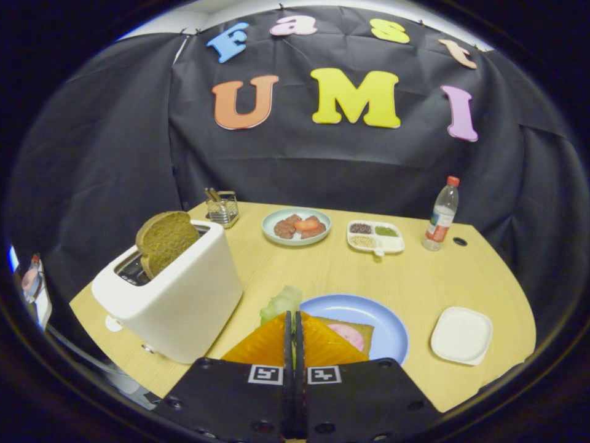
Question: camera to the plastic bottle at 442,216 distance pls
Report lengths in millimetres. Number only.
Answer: 419

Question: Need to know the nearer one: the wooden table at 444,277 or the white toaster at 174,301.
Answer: white toaster

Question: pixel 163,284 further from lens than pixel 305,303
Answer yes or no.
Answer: No.

